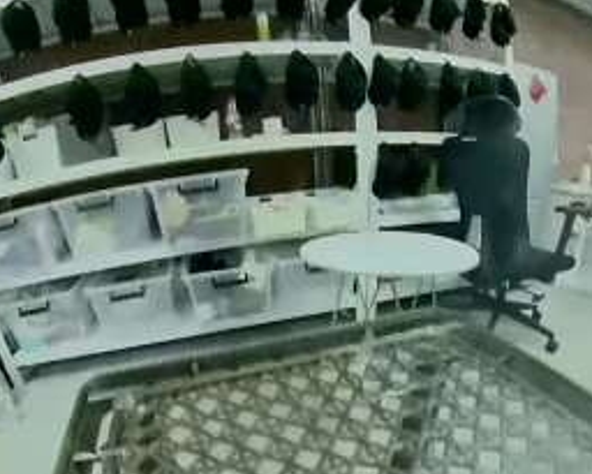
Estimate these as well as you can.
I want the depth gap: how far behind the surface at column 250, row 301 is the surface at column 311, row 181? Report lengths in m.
About 0.7 m

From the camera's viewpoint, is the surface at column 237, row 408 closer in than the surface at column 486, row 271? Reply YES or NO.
YES

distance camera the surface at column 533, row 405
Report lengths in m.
About 0.4 m

